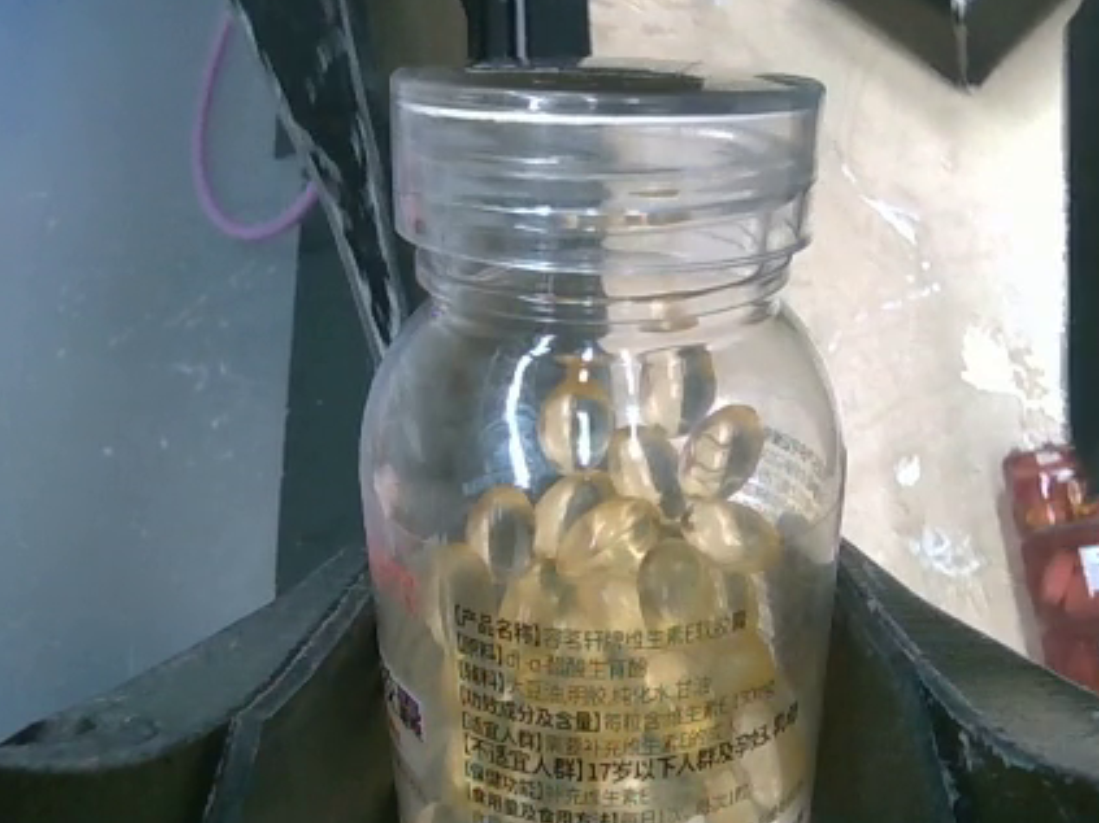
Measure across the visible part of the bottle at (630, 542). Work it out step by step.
Physical size ~ 4.9 cm
Edges: (370, 542), (837, 542)
Size in the image = 837 - 370 = 467 px
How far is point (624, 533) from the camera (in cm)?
9.3
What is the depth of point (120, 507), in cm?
46.9
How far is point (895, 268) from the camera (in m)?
0.387
